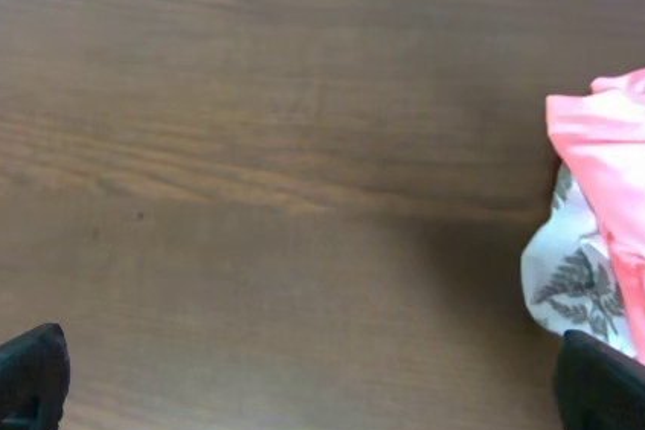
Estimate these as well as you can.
The pale printed cloth at pixel 574,296 is on the left or the right of the end effector?
Answer:
right
